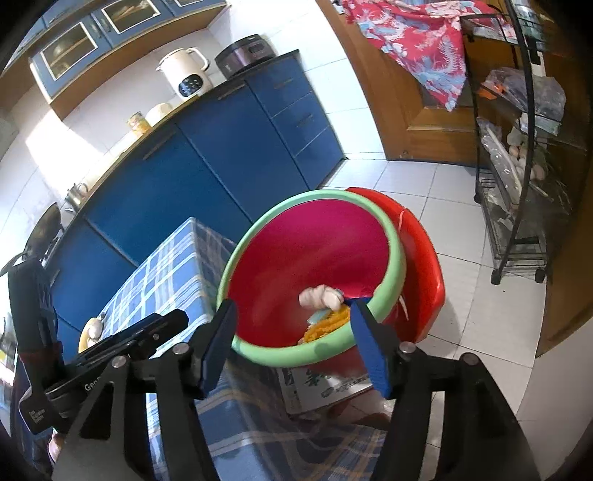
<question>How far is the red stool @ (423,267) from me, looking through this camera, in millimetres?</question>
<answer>~250 millimetres</answer>
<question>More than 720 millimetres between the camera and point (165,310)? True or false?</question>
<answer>false</answer>
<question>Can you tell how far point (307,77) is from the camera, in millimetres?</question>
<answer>~1026 millimetres</answer>
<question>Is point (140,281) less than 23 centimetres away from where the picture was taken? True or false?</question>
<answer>false</answer>
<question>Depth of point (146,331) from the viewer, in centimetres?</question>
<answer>~13.4 centimetres</answer>
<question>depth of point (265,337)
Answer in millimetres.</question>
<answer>~320 millimetres</answer>
